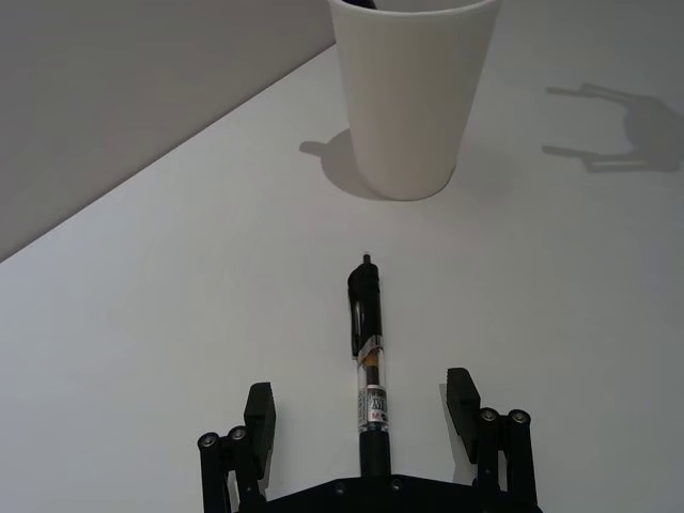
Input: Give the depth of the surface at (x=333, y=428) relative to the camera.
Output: 17.1 centimetres
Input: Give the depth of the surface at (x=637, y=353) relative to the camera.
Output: 19.5 centimetres
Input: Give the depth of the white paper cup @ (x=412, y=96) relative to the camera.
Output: 20.2 centimetres
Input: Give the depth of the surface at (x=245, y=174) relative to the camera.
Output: 28.7 centimetres
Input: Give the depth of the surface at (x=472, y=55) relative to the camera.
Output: 19.1 centimetres
